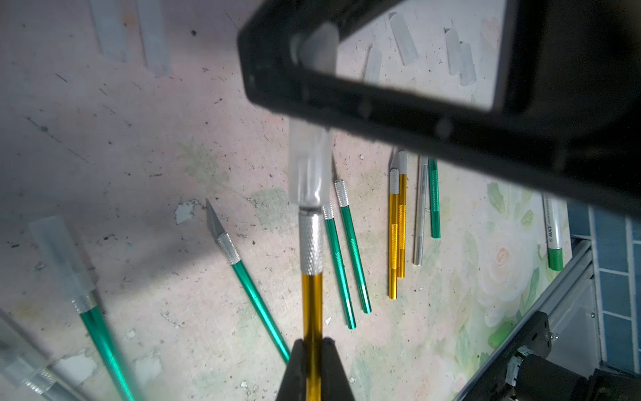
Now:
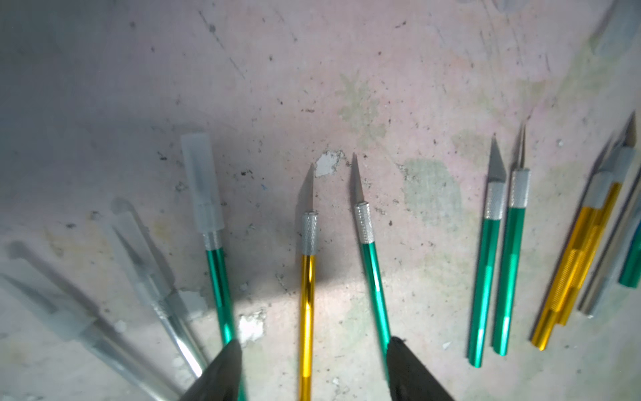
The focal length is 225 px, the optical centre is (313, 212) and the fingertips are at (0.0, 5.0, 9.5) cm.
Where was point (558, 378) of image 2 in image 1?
[418, 315]
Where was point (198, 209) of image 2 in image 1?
[62, 280]
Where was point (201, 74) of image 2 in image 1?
[41, 167]
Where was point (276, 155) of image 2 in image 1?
[135, 216]
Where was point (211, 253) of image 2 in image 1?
[86, 315]
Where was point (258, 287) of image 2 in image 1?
[146, 330]
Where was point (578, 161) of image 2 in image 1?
[377, 165]
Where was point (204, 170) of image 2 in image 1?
[61, 246]
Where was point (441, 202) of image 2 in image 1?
[290, 216]
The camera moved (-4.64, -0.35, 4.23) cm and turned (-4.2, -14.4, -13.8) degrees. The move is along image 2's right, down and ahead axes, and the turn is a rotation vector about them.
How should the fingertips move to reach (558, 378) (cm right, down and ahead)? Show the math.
Match in image 1: (418, 315)
Lens distortion: small
Corrected for the turn = (418, 315) rotated by (4.2, 14.4, 13.8) degrees = (460, 341)
Shift in x = 460 - 558 = -98 px
Pixels from centre = 460 - 313 = 147 px
Depth = (focal length · move right - pixels from centre · move ahead) / shift = (225 · (-4.64) - 147 · 4.23) / (-98) = (-1044 - 621.81) / (-98) = -1665.81 / (-98) = 17.0 cm
Right of the camera ≈ 18.6 cm
Down from the camera ≈ 11.7 cm
Offset = (right, down, depth) - fingertips = (18.6, 11.7, 17.0) - (0.0, 5.0, 9.5) = (18.6, 6.7, 7.5) cm
Between the fingers? no
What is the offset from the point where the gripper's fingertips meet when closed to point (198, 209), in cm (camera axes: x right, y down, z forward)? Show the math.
Match in image 1: (62, 280)
Lens distortion: small
Corrected for the turn = (62, 280) rotated by (4.2, 14.4, 13.8) degrees = (159, 208)
Shift in x = 159 - 198 = -39 px
Pixels from centre = 159 - 313 = -154 px
Depth = (focal length · move right - pixels from centre · move ahead) / shift = (225 · (-4.64) - (-154) · 4.23) / (-39) = (-1044 - (-651.42)) / (-39) = -392.58 / (-39) = 10.1 cm
Right of the camera = (x - centre x) · depth / focal length = (198 - 313) · 10.1 / 225 = -5.2 cm
Down from the camera = (y - centre y) · depth / focal length = (209 - 212) · 10.1 / 225 = -0.1 cm
Offset = (right, down, depth) - fingertips = (-5.2, -0.1, 10.1) - (0.0, 5.0, 9.5) = (-5.2, -5.1, 0.6) cm
Between the fingers? no
